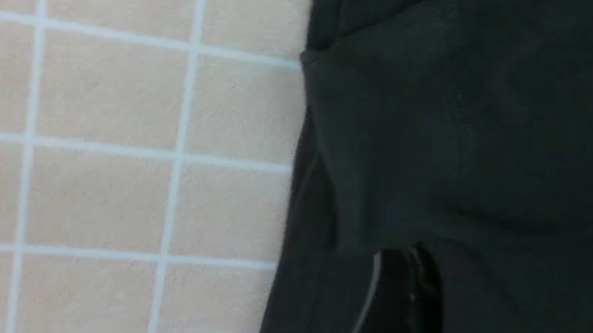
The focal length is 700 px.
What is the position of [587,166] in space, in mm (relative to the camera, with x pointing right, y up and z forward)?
(116, 0, 277)

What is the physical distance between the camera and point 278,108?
24.9 centimetres

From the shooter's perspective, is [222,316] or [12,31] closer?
[12,31]

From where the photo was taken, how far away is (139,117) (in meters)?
0.239

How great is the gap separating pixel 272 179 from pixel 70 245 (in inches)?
2.84

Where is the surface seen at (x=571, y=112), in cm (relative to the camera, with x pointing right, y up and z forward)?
(10.7, 2.1, 26.9)

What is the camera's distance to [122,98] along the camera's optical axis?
0.773 feet

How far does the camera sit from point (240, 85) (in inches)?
9.58

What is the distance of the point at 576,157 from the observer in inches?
10.81

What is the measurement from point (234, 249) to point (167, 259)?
0.95 inches

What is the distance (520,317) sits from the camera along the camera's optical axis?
0.304 metres

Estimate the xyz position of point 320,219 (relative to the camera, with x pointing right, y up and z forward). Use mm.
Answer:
(9, -20, 264)

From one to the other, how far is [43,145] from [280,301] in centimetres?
10.2

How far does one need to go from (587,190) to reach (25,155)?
210 millimetres

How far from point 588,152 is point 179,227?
0.161 m

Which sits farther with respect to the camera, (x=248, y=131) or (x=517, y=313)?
(x=517, y=313)

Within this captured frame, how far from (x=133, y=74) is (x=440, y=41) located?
0.107 m

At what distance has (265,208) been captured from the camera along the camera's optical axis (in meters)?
0.260

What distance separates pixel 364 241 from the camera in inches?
10.41

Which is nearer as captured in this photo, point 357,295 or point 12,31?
point 12,31

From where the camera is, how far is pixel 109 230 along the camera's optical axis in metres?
0.248
